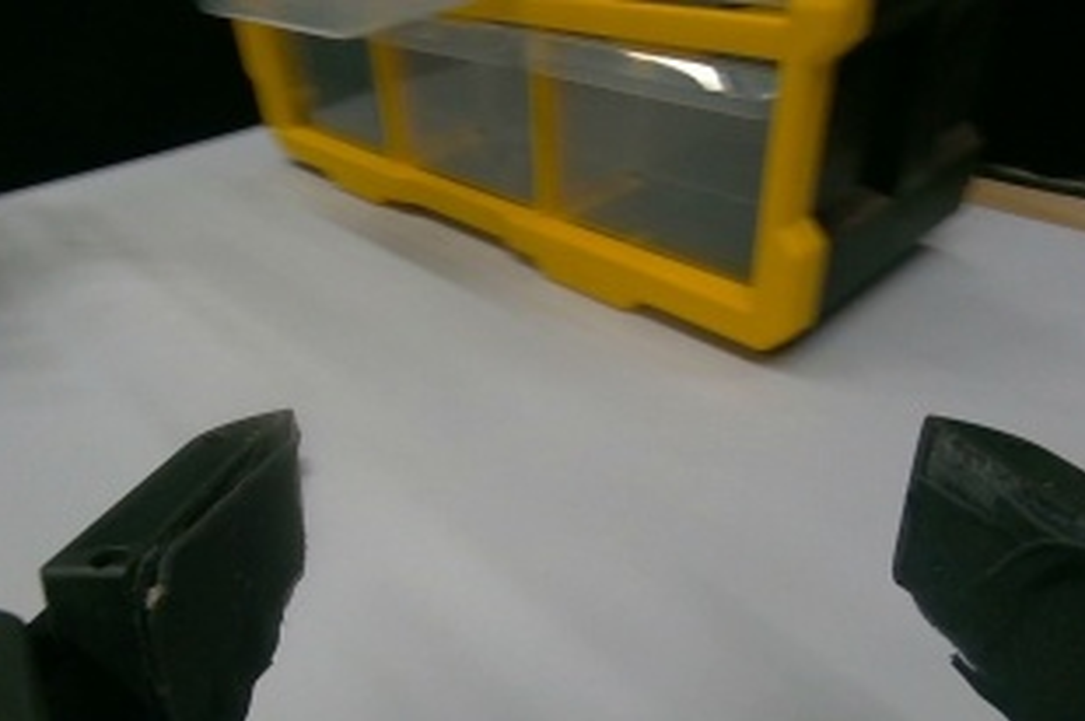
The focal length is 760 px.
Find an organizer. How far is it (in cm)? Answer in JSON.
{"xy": [712, 152], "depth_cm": 27.9}
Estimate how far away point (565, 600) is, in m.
0.211
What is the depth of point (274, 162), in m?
0.525
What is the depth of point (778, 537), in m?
0.224
